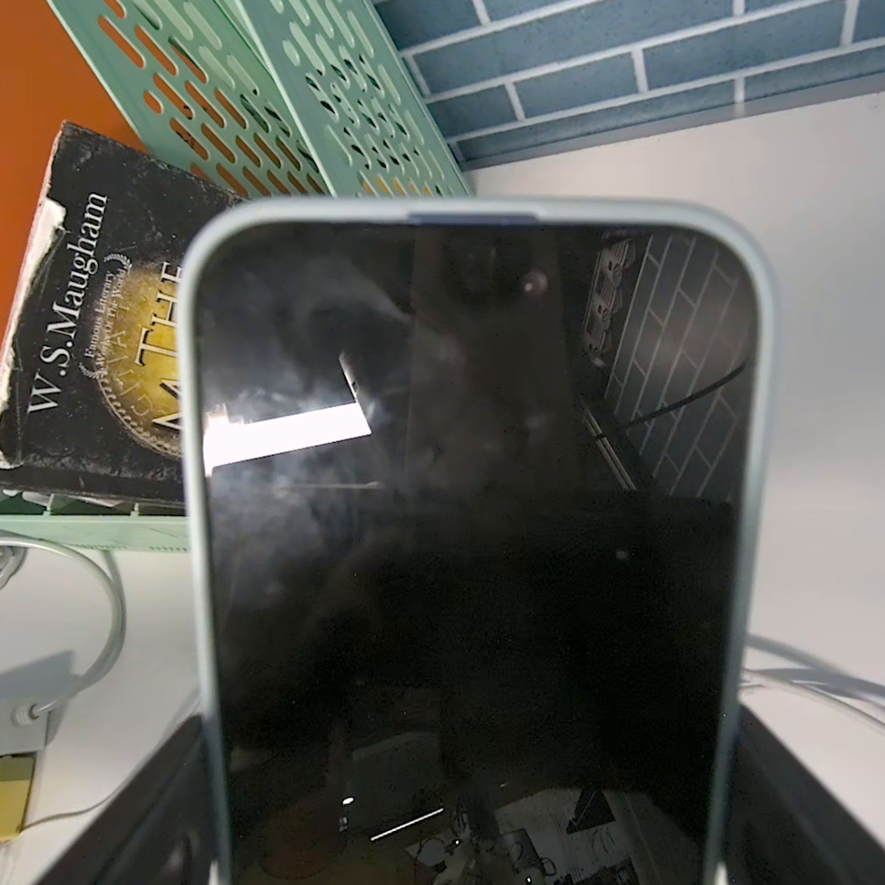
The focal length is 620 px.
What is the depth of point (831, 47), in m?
0.40
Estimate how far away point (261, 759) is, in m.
0.08
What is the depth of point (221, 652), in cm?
8.2
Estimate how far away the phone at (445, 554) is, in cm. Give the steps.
Real size ≈ 7.3 cm
Edges: (193, 554), (752, 554)
Size in pixels = 752 − 193 = 559 px
Depth = focal length × real size ÷ size in pixels = 620 × 7.3 ÷ 559 = 8.1 cm
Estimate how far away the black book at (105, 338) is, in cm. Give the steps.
Real size ≈ 14.8 cm
Edges: (77, 494), (140, 152)
Size in pixels = √((140 − 77)² + (494 − 152)²) = 348 px
Depth = focal length × real size ÷ size in pixels = 620 × 14.8 ÷ 348 = 26.4 cm
